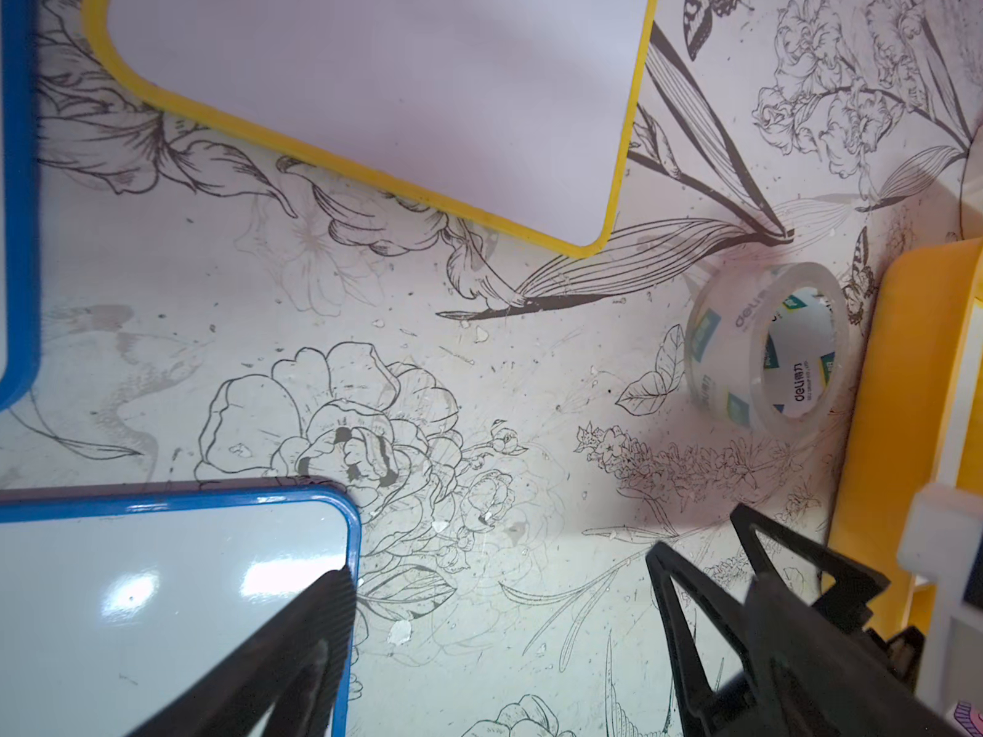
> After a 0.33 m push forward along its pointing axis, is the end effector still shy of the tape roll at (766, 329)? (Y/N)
N
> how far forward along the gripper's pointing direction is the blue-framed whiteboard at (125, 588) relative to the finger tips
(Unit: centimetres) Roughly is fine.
4 cm
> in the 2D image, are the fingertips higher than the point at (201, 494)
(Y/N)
N
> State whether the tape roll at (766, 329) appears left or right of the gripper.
right
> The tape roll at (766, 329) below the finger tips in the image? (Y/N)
N
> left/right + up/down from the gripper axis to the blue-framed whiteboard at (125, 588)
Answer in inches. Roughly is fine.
left by 6 in / down by 2 in
